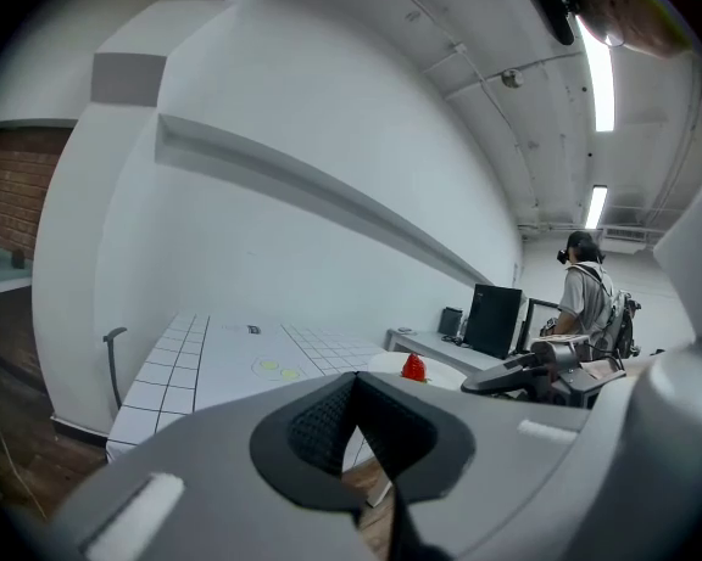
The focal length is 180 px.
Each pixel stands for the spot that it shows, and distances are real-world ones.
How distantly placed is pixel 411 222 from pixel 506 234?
2280 mm

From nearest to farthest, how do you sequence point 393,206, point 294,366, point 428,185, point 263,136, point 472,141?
point 294,366
point 263,136
point 393,206
point 428,185
point 472,141

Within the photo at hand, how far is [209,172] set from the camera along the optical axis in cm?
59.5

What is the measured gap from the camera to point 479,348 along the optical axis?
102.0 cm

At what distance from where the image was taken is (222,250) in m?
0.672

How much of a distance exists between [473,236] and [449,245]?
50.2 centimetres

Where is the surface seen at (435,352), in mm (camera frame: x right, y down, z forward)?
(486, 415, 954)

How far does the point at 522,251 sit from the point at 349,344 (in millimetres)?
4336

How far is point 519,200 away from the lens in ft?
6.906

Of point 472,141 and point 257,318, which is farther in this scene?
point 472,141

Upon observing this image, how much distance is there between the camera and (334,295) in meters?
0.968

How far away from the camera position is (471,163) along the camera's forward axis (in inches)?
58.06

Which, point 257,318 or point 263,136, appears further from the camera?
point 257,318

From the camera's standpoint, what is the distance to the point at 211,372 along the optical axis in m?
0.300

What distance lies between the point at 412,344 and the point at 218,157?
1415 millimetres

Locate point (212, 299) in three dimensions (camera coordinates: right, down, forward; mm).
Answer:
(-576, 78, 667)

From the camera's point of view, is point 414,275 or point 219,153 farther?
point 414,275

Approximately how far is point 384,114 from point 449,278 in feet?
4.545

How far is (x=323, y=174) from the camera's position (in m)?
0.753

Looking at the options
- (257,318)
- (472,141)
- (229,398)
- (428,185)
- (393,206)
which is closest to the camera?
(229,398)

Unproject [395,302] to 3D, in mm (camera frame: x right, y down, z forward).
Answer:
(300, 148, 1213)

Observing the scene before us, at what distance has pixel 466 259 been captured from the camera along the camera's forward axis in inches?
58.42

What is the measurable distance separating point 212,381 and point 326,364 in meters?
0.301
